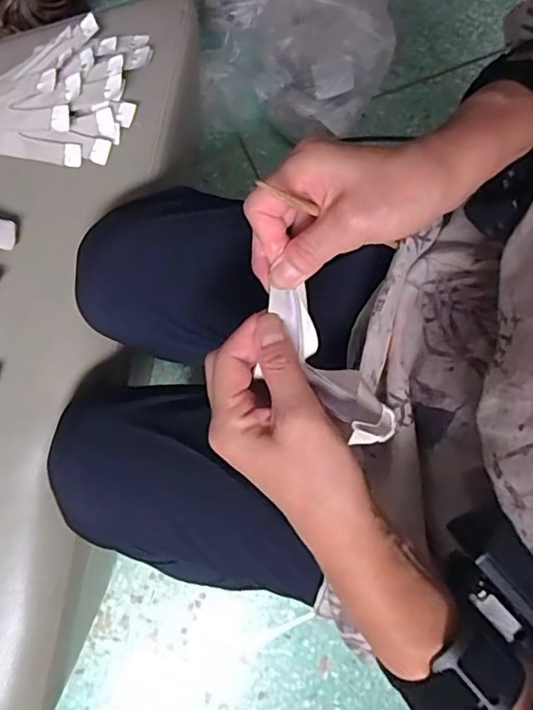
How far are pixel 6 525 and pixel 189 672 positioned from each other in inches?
18.90

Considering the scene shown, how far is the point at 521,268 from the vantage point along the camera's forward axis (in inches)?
13.07

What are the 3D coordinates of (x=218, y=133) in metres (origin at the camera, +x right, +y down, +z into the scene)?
(-0.084, -0.387, 0.883)

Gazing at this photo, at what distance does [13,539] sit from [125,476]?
0.140m

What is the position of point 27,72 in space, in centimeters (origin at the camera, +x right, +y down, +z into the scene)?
(-23.3, -27.5, 46.3)

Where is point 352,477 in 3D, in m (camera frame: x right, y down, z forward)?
(0.039, 0.056, 0.278)

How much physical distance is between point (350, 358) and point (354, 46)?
586 millimetres

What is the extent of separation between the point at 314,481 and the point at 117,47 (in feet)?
1.512

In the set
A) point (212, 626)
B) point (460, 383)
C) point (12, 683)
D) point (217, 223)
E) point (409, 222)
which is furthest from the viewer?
point (212, 626)

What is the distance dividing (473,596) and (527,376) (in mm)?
114

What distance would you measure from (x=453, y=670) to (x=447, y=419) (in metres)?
0.147

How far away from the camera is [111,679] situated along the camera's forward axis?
83.2 centimetres

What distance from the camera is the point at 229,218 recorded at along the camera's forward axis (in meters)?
0.429

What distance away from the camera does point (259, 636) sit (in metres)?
0.866

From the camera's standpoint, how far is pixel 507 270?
343 mm

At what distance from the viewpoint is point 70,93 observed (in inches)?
17.89

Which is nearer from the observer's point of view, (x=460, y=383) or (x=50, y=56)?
(x=460, y=383)

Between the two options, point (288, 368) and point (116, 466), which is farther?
point (116, 466)

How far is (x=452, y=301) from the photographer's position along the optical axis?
402 mm

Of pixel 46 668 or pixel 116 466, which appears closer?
pixel 116 466

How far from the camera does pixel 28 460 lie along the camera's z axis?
19.15 inches

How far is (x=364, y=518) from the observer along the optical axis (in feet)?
0.922

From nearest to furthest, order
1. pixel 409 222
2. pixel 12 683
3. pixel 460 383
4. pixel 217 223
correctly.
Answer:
pixel 409 222 → pixel 460 383 → pixel 217 223 → pixel 12 683
